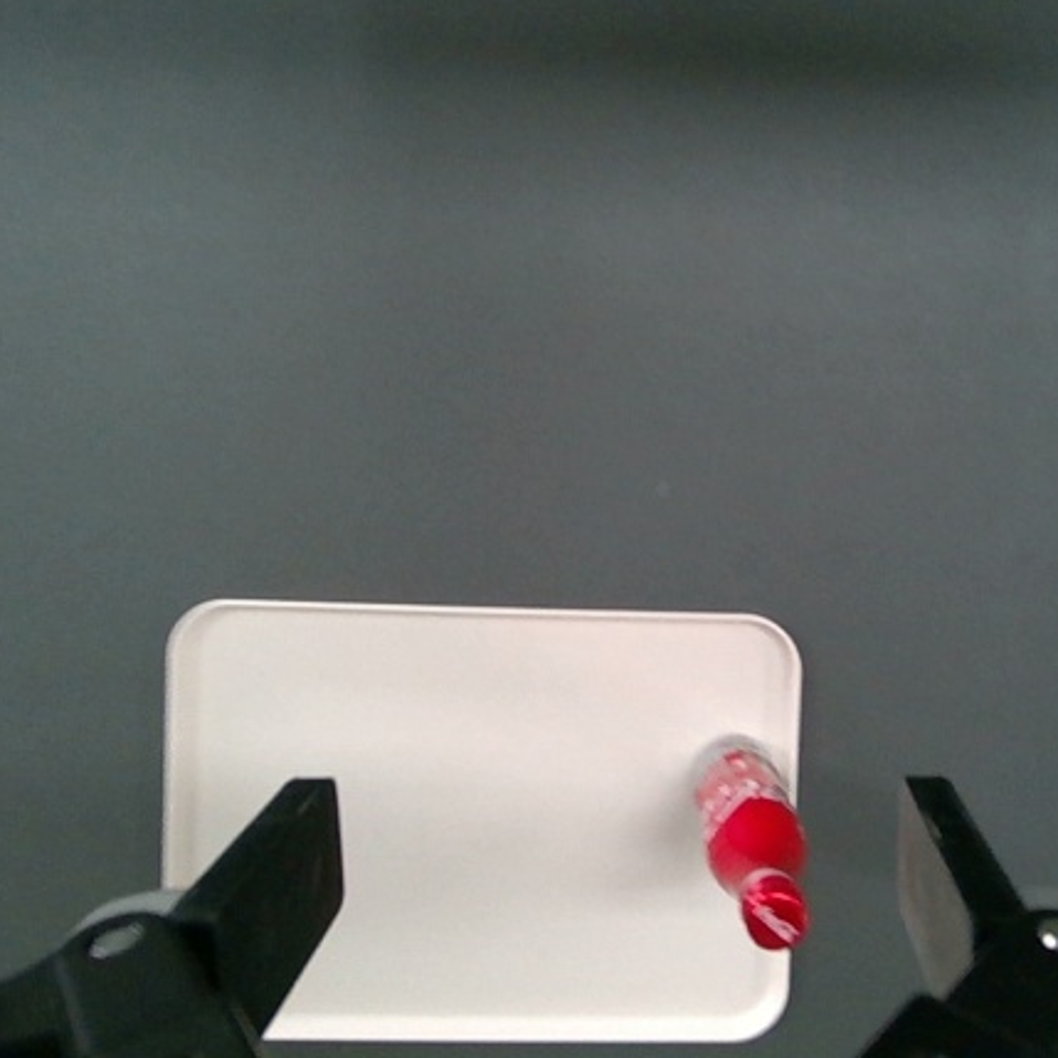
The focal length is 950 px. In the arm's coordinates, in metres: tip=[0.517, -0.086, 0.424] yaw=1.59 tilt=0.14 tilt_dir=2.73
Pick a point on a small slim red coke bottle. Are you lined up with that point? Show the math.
Small slim red coke bottle: at (753, 837)
Spot straight below the gripper: (620, 551)
Error right in the image ≈ 0.061 m
Error up in the image ≈ -0.126 m
Image right, in the arm's axes = (cos(yaw), sin(yaw)) = (cos(1.59), sin(1.59)) = (-0.019, 1.000)
Image up, in the arm's axes = (-sin(yaw), cos(yaw)) = (-1.000, -0.019)
Move = error right * image right + error up * image up = 0.061 * (-0.019, 1.000) + (-0.126) * (-1.000, -0.019) = (0.125, 0.063) m
Goal = tip + move = (0.517, -0.086) + (0.125, 0.063) = (0.642, -0.023) m
Distance to move = sqrt(0.125^2 + 0.063^2) = 0.140 m
Lined up (within 0.02 m)? 0.140 >= 0.02, so no
